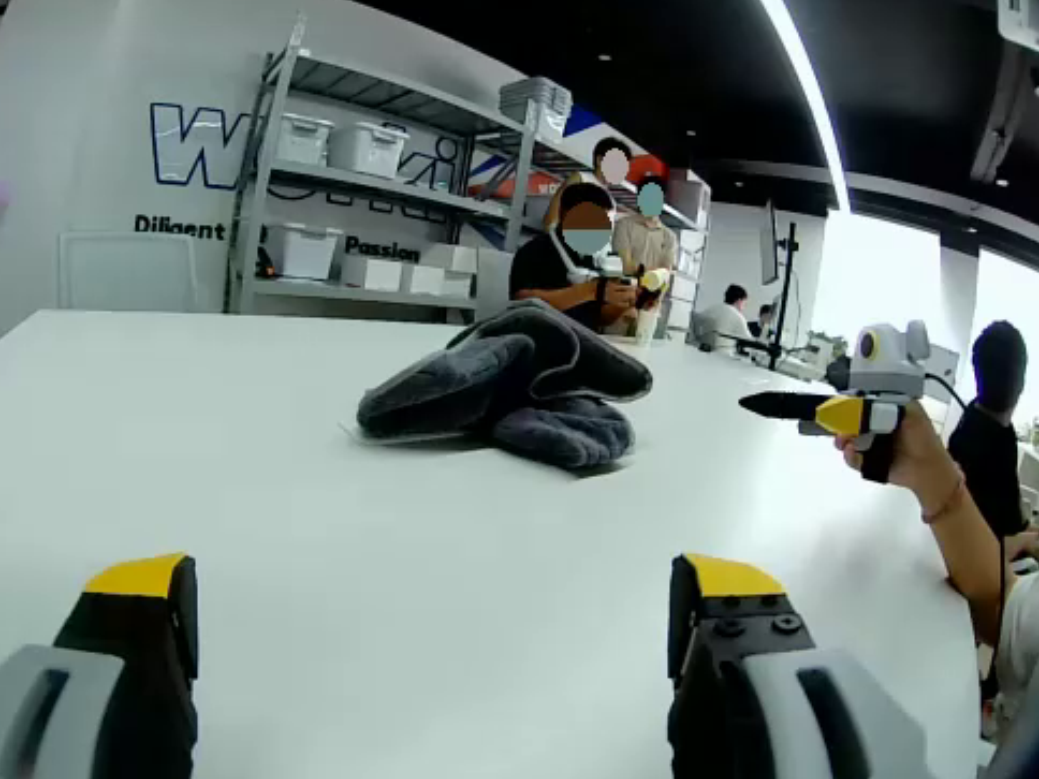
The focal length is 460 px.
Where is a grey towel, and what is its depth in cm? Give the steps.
Position in the image: (529, 374)
Edges: (497, 443), (520, 304)
Apparent span = sqrt((520 - 497)^2 + (443 - 304)^2) = 141 px
True span: about 15.0 cm
Depth = focal length * true span / apparent span = 460 * 15.0 / 141 = 48.9 cm
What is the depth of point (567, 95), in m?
3.129
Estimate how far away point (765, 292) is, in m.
5.148
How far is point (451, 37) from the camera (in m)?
3.057
